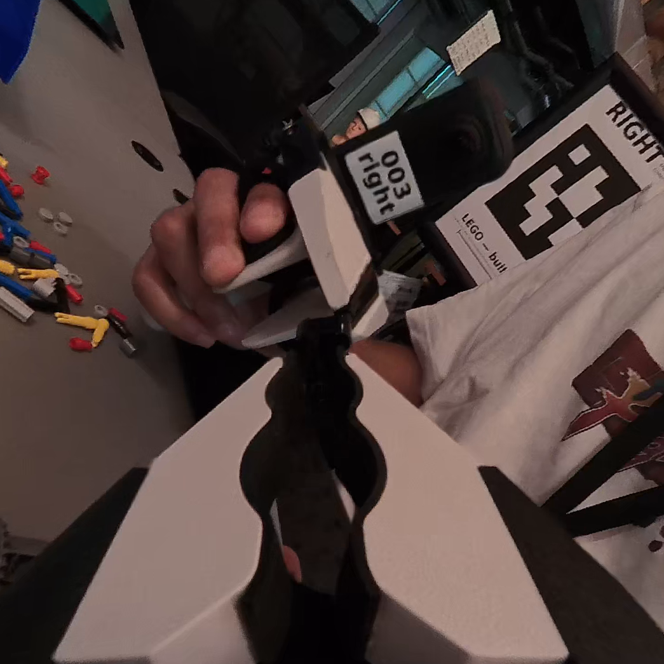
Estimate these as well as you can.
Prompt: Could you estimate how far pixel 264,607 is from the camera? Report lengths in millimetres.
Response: 66 millimetres

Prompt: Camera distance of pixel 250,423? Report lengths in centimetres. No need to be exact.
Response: 11 centimetres

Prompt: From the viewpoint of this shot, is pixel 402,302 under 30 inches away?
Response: nope

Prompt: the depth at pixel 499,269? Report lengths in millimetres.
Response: 742 millimetres

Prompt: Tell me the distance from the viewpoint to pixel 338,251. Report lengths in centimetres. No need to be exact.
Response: 16 centimetres

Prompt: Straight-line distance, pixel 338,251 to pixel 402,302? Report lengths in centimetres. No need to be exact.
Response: 109 centimetres

